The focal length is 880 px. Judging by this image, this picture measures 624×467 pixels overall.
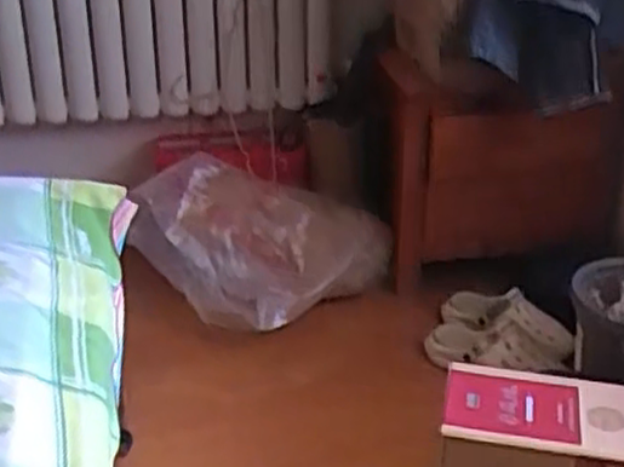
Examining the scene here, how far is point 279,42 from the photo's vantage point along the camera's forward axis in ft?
6.007

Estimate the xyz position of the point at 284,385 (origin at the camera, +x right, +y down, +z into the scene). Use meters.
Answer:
(-0.053, 0.292, 1.734)

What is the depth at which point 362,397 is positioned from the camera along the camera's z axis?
5.631 ft

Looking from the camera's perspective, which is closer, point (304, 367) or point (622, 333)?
point (622, 333)

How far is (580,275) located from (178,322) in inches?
30.12

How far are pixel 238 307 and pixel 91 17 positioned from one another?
65.9 cm

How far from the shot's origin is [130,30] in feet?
5.975

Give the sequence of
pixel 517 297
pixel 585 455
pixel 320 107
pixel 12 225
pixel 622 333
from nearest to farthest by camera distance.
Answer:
pixel 585 455
pixel 12 225
pixel 622 333
pixel 517 297
pixel 320 107

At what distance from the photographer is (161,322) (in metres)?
1.749

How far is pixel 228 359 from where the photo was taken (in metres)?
1.743

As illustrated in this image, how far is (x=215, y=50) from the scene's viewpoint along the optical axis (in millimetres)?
1834

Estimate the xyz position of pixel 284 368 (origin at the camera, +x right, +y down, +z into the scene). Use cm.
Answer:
(-5.4, 26.3, 175.2)

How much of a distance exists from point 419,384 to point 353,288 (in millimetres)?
235

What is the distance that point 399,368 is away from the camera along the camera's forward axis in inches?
67.53

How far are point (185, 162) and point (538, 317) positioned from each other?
762 millimetres

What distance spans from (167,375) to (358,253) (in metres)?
0.439

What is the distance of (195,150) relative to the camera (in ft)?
6.047

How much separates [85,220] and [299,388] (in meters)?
0.613

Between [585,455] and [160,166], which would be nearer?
[585,455]

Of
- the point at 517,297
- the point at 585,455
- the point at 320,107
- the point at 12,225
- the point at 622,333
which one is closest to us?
the point at 585,455

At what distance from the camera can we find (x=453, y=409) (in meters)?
1.027

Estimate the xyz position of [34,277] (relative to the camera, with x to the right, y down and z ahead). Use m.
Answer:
(-0.354, 0.055, 1.147)

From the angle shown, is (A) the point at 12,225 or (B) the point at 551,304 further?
(B) the point at 551,304
